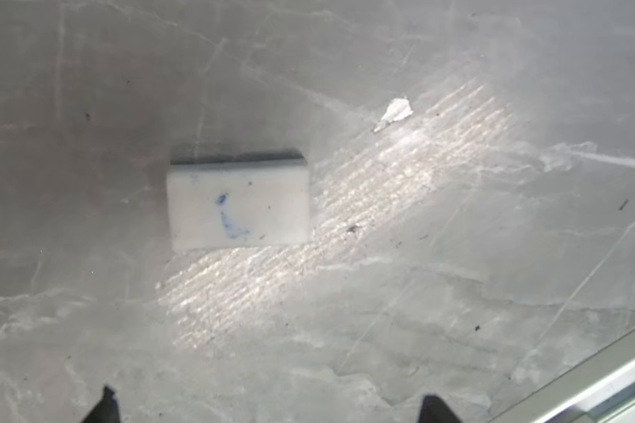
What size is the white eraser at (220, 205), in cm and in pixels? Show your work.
True span ≈ 4.3 cm
Edges: (168, 208), (310, 200)
Span in the image = √((310 − 168)² + (208 − 200)²) = 142 px
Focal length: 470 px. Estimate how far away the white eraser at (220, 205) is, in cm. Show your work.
Distance = focal length × true span / span in the image = 470 × 4.3 / 142 = 14.2 cm
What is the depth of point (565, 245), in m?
0.170
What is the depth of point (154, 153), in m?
0.149
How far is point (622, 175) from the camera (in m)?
0.165
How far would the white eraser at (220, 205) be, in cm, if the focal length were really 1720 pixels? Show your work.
Distance = focal length × true span / span in the image = 1720 × 4.3 / 142 = 52.1 cm
